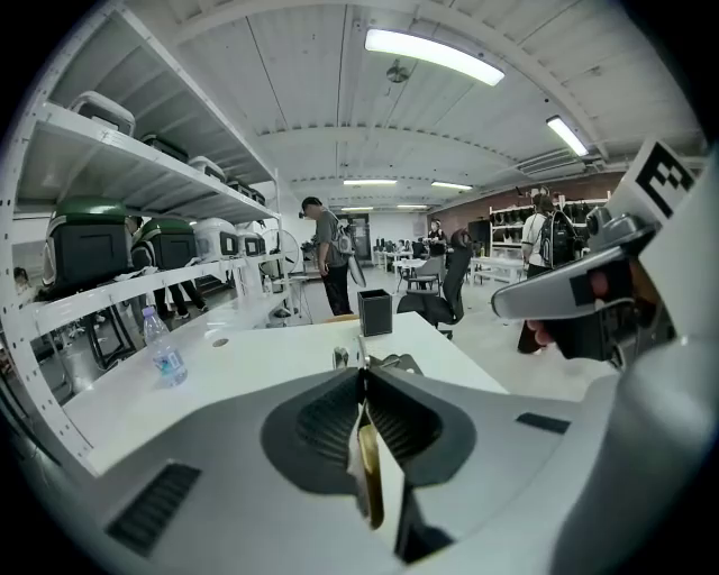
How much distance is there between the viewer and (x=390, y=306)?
466 millimetres

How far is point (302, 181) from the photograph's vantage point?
11.701 ft

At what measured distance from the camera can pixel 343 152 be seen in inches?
99.53

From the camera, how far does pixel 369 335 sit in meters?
0.480

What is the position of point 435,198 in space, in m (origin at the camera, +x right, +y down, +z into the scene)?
(2.258, -2.684, 4.511)

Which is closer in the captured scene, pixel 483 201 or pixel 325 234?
pixel 325 234

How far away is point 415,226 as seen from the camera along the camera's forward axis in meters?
4.784

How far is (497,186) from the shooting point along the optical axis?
3.492 meters

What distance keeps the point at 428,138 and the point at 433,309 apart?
271.9 cm

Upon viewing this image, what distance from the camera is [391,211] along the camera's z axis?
15.288 ft

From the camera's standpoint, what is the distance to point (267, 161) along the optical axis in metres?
2.170

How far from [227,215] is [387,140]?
2551 mm

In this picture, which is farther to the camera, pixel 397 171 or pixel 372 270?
pixel 372 270

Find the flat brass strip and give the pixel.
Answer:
(367, 473)

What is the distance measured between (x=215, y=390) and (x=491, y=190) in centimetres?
602.1

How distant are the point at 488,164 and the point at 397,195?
248.7 centimetres

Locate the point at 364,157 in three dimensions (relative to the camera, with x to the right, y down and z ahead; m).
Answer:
(0.091, -2.487, 2.791)

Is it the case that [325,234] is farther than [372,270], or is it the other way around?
[372,270]
